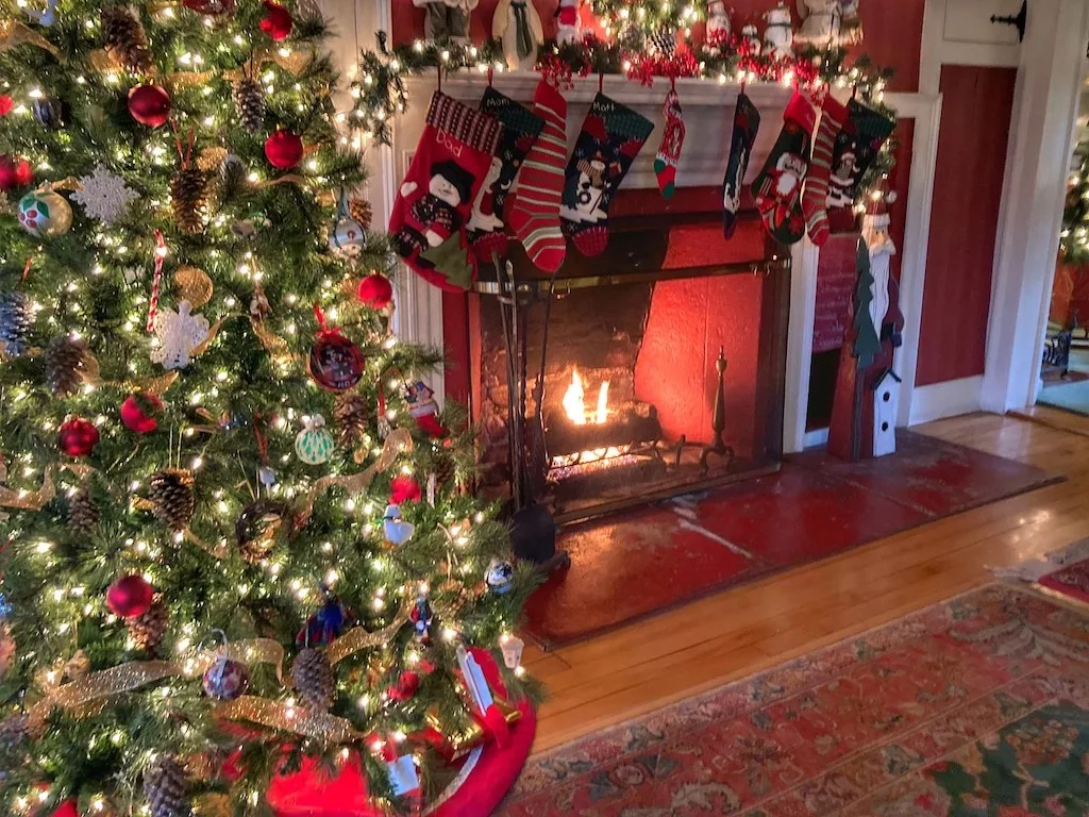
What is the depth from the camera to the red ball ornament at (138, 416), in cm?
138.7
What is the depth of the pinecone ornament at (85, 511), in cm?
139.5
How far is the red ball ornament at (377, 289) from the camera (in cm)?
161.2
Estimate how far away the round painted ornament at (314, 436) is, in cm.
148.2
